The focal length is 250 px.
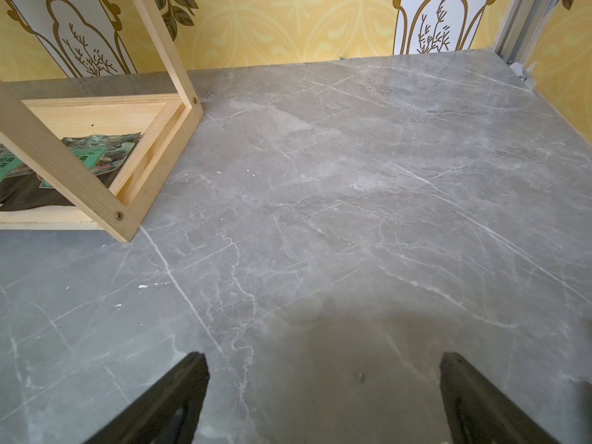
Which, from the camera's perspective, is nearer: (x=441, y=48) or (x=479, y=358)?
(x=479, y=358)

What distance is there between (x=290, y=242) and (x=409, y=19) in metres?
0.386

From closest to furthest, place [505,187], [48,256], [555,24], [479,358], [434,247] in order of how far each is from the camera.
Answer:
[479,358] < [434,247] < [505,187] < [48,256] < [555,24]

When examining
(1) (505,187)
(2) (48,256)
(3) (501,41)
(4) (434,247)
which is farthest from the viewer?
(3) (501,41)

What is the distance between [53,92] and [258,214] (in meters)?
0.428

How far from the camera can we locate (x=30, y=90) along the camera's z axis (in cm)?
42.9

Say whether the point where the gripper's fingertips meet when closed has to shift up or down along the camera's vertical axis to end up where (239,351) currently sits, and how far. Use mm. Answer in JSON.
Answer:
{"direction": "down", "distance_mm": 22}

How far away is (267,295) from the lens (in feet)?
0.569

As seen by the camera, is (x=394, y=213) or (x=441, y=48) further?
(x=441, y=48)

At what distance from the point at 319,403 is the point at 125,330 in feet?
0.435

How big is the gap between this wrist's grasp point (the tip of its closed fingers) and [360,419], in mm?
60

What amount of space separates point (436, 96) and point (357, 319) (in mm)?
273

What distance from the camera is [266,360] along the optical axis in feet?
0.492

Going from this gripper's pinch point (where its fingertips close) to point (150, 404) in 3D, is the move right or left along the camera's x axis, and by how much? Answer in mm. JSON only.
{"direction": "left", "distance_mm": 50}

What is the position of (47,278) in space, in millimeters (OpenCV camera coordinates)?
(-188, 41, 210)

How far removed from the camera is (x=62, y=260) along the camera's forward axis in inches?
8.61

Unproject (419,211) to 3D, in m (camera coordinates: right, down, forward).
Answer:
(0.101, -0.008, 0.194)

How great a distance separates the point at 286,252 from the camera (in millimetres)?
190

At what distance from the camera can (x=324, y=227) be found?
199 millimetres

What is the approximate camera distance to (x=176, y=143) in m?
0.272

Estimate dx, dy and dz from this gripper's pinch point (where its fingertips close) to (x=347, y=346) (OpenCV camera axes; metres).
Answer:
(0.022, 0.018, 0.053)

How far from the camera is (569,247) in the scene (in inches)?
6.24

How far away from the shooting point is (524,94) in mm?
270

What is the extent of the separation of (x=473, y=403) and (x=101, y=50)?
0.603 m

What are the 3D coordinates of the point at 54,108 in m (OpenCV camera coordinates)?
(-0.286, -0.127, 0.328)

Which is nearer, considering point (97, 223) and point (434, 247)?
point (434, 247)

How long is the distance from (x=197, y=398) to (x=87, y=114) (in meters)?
0.345
